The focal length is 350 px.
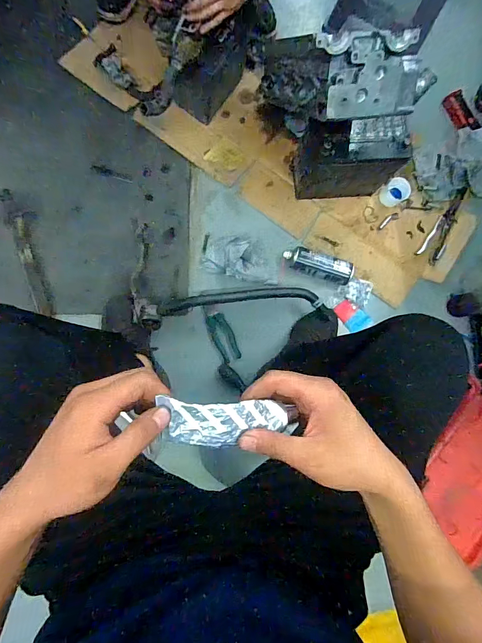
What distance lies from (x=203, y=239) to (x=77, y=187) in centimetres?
36.3

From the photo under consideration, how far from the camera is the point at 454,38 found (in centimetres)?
140.3

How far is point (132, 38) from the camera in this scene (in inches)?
38.33

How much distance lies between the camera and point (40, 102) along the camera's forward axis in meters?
0.995

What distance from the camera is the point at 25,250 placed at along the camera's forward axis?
0.882 metres

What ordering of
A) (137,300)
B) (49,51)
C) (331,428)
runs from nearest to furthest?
(331,428) < (137,300) < (49,51)

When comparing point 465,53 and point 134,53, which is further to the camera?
point 465,53

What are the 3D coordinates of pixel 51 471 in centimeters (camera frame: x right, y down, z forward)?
(-14.3, 11.4, 26.1)

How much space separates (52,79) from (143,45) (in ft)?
0.907

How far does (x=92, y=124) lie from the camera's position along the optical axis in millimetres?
981

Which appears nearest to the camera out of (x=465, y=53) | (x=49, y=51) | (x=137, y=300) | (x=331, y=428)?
(x=331, y=428)

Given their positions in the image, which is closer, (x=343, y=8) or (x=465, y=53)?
(x=343, y=8)

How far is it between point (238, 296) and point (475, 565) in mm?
961

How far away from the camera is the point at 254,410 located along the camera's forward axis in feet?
1.040

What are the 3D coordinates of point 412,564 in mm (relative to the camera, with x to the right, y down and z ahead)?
(157, 223, 317)

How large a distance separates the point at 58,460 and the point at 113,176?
87.4cm

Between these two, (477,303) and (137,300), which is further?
(477,303)

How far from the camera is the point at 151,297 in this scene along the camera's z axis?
0.866 metres

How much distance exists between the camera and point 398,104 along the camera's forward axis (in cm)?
67.1

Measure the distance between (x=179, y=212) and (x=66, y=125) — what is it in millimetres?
420

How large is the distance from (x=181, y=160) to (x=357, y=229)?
532 millimetres

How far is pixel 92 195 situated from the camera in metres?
0.928

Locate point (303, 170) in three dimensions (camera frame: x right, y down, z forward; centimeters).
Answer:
(16.5, -40.1, 91.5)
